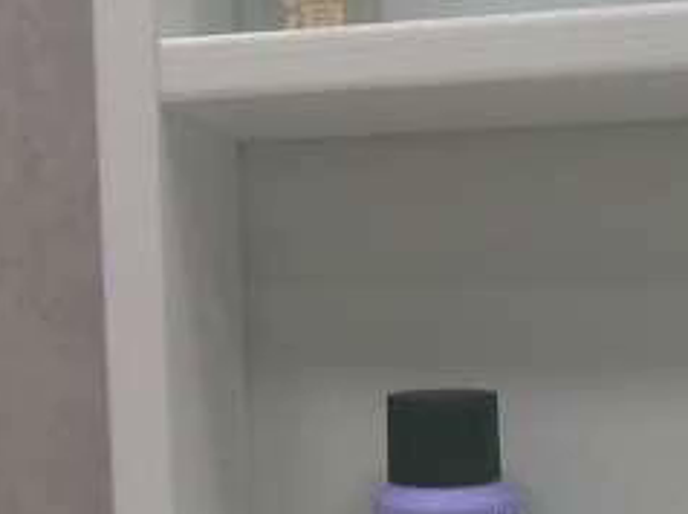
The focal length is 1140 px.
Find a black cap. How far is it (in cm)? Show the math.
Position in the image: (446, 431)
Endpoints: (388, 438), (498, 438)
Span in pixels = 498 - 388 = 110 px
Actual span ~ 3.3 cm
Distance from the camera = focal length * actual span / span in pixels = 1140 * 3.3 / 110 = 34.2 cm
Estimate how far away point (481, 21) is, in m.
0.286
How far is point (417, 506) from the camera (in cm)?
33.0
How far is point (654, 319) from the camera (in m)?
0.378
